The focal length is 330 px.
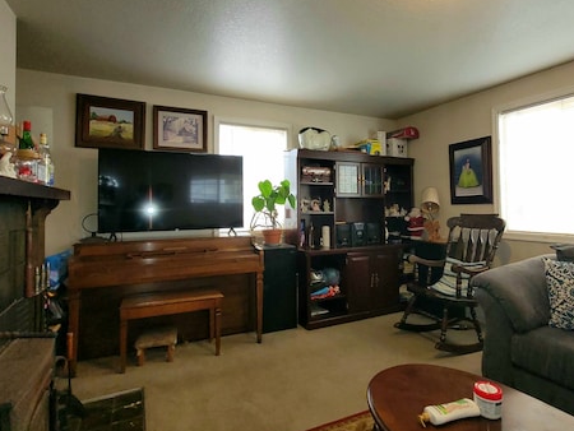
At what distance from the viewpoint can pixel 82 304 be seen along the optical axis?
9.32ft

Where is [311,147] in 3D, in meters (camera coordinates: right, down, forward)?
(0.29, -0.77, 3.59)

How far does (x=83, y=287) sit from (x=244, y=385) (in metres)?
1.35

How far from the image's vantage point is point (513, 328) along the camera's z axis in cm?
193

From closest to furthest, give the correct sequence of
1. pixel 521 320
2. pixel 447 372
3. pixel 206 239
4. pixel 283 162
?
pixel 447 372
pixel 521 320
pixel 206 239
pixel 283 162

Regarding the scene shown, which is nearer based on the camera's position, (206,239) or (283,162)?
(206,239)

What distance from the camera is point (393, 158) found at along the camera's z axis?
153 inches

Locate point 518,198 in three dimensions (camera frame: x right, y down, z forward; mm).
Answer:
(2263, -174, 3036)

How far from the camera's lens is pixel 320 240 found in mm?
3621

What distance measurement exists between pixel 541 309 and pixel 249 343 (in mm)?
2254

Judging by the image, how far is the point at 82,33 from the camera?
228 centimetres

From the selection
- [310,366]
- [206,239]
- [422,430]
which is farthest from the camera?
[206,239]

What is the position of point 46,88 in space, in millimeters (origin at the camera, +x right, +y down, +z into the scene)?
(-2071, -1114, 2906)

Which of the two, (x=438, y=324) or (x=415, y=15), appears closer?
(x=415, y=15)

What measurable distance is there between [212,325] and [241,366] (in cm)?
64

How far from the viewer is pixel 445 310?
9.01 ft

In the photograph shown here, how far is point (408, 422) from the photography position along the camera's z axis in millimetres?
1185

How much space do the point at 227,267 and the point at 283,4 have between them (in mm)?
2054

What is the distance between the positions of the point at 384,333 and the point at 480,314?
109cm

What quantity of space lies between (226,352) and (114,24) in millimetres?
2589

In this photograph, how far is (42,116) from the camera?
2.55 m

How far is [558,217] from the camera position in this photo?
2747 millimetres

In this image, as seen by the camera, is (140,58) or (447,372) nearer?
(447,372)
